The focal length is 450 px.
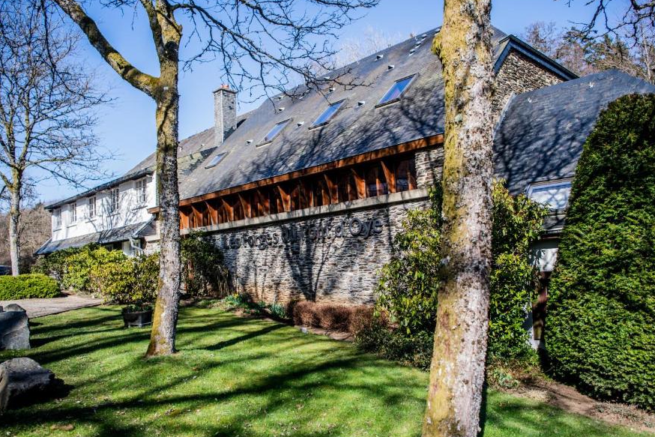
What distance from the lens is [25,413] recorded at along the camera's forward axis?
5.34m

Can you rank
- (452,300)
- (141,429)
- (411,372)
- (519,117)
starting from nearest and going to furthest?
1. (452,300)
2. (141,429)
3. (411,372)
4. (519,117)

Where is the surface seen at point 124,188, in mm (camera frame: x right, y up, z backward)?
(-11422, 1666, -25447)

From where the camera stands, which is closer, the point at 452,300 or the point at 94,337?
the point at 452,300

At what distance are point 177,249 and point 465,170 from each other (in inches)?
213

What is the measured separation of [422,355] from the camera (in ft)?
27.5

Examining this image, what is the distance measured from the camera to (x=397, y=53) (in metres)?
18.1

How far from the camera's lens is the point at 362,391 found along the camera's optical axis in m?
6.69

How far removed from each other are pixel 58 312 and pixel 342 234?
8983 mm

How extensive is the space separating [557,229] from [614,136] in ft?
6.66

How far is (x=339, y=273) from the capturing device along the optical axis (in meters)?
13.3

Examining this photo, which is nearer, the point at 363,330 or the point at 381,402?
the point at 381,402

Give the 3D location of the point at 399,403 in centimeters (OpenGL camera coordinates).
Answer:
(103, -264, -624)

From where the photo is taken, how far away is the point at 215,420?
5.41 meters

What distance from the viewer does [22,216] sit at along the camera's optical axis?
49.5 m

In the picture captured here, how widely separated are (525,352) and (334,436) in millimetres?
4893

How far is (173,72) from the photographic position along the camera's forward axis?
8.33m

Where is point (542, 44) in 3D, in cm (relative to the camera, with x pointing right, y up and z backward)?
(1489, 1203, -3084)

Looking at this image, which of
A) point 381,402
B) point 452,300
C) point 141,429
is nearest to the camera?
point 452,300

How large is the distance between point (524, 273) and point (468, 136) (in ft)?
15.8

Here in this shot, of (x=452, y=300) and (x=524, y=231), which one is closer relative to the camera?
(x=452, y=300)

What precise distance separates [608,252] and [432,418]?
14.5 feet

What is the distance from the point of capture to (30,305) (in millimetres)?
15579
